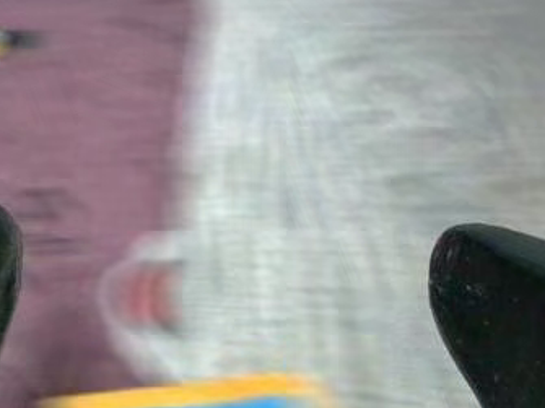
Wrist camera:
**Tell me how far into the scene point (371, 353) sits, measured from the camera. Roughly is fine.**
48 cm

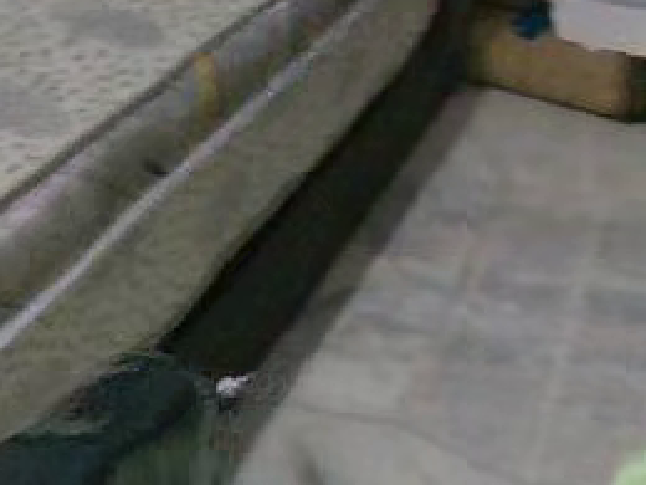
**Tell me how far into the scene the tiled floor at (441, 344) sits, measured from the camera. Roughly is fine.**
122 cm

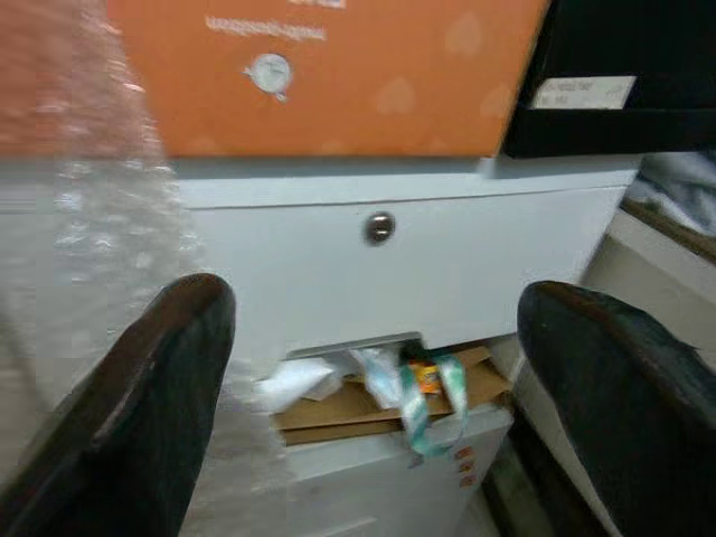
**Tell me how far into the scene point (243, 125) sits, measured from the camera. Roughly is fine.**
22 cm

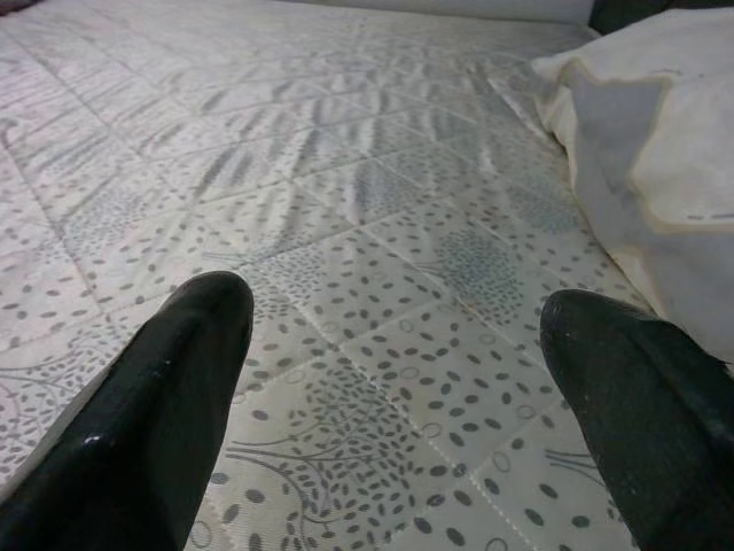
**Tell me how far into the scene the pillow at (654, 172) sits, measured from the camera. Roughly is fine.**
32 cm

